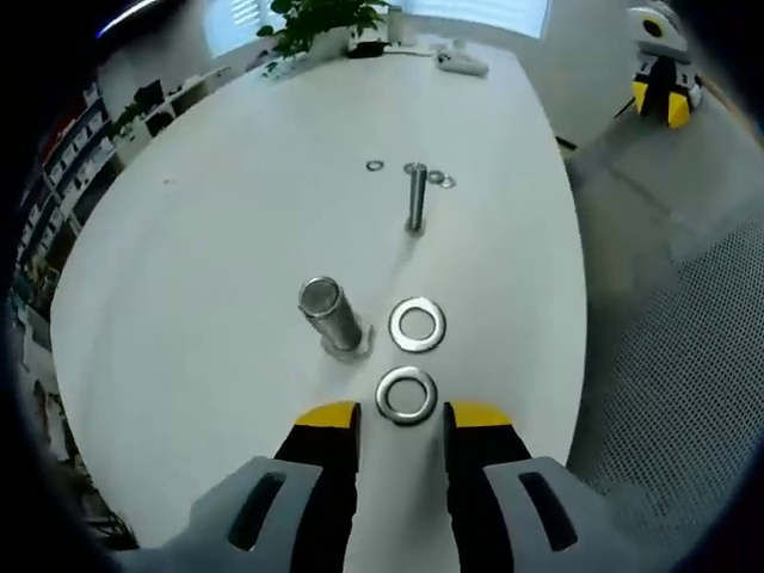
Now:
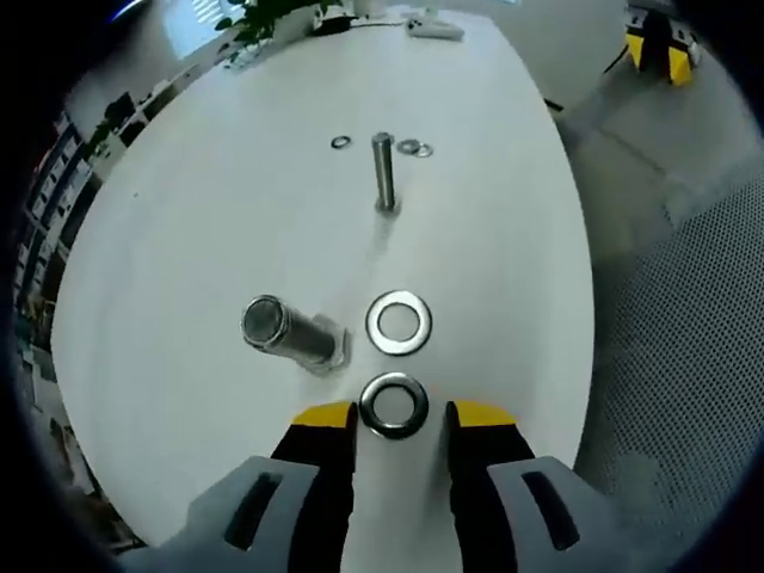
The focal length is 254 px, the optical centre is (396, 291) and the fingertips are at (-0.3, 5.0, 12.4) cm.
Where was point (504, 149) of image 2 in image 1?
[517, 186]
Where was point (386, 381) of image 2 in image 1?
[402, 374]
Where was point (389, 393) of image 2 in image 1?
[403, 385]
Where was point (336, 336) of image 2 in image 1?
[363, 329]
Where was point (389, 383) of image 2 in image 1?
[404, 376]
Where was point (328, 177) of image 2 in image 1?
[361, 195]
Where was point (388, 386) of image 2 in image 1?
[403, 378]
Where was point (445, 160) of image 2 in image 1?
[467, 192]
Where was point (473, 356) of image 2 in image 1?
[479, 359]
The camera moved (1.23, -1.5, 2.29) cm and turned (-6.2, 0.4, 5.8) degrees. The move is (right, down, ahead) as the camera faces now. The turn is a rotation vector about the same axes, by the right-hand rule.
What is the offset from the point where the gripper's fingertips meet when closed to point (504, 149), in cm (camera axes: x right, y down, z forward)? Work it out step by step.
In image 1: (517, 186)
Lens distortion: too large to triangulate
Estimated depth: about 19.3 cm
Right of the camera: about 10.0 cm
Down from the camera: about -13.1 cm
From the fingertips = (right, down, depth) - fingertips = (10.0, -13.1, 19.3) - (-0.3, 5.0, 12.4) = (10.3, -18.1, 6.9) cm
If I closed now, would that point be between the fingertips? no
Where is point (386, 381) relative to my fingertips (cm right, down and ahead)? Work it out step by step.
In image 1: (402, 374)
Lens distortion: small
Without the rotation = (402, 374) rotated by (6.2, -0.4, -5.8) degrees = (407, 344)
Shift in y = 344 - 381 = -37 px
Pixels from centre = 344 - 291 = 53 px
Depth = (focal length * move down - pixels from centre * move ahead) / shift = (254 * (-1.5) - 53 * 2.29) / (-37) = (-381 - 121.37) / (-37) = -502.37 / (-37) = 13.6 cm
Right of the camera: about -0.6 cm
Down from the camera: about 5.1 cm
From the fingertips = (right, down, depth) - fingertips = (-0.6, 5.1, 13.6) - (-0.3, 5.0, 12.4) = (-0.3, 0.1, 1.2) cm
If I closed now, would that point be between the fingertips? maybe
